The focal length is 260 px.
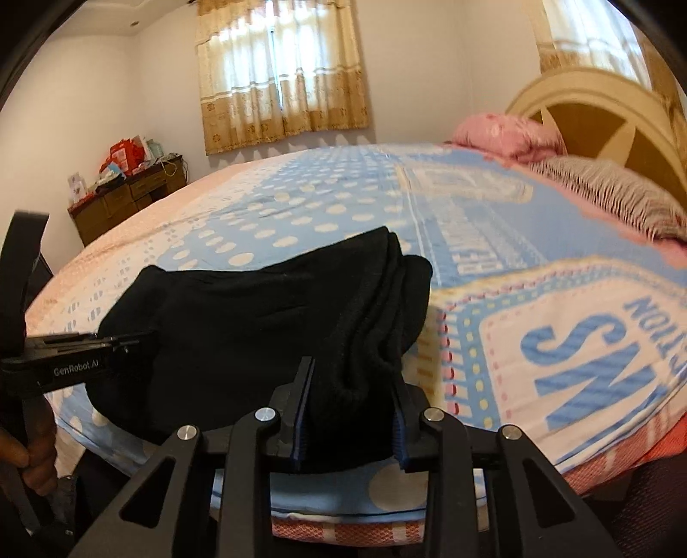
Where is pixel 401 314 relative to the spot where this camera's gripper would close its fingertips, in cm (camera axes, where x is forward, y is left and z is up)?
(0.8, -2.8, 2.6)

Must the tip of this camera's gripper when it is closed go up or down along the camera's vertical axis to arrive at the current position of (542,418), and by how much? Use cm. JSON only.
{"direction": "down", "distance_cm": 3.3}

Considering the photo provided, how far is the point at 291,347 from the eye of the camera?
0.494ft

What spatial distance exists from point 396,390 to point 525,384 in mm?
100

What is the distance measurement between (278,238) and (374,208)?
0.155 m

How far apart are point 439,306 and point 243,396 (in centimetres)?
15.6

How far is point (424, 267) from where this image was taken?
0.536 feet

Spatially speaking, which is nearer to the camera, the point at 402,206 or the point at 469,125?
the point at 402,206

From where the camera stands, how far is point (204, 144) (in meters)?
2.040

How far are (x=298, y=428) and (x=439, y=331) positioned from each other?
0.457 ft

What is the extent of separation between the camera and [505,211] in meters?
0.349

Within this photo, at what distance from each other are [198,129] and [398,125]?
1927 mm

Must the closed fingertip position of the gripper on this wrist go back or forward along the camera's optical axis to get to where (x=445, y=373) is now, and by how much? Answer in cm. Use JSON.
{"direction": "forward", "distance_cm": 2.7}

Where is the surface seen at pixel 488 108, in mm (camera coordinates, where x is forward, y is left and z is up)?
(1465, -1114, 1460)

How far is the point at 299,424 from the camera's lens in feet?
0.241

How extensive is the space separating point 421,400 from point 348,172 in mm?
653

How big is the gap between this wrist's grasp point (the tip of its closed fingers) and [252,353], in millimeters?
63

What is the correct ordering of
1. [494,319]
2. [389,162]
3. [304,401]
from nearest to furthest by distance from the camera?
[304,401], [494,319], [389,162]

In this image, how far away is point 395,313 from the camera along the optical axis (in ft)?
0.438

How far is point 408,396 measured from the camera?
0.086m

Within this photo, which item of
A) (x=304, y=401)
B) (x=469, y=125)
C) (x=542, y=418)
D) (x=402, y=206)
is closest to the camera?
(x=304, y=401)

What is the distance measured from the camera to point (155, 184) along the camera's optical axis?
5.800ft

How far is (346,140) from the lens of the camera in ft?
6.752

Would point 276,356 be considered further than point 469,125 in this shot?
No

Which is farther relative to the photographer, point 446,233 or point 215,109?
point 215,109

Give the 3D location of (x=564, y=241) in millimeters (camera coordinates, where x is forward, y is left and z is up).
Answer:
(242, -274, 68)

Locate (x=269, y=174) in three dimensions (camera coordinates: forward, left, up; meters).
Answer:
(0.804, 0.261, 0.408)
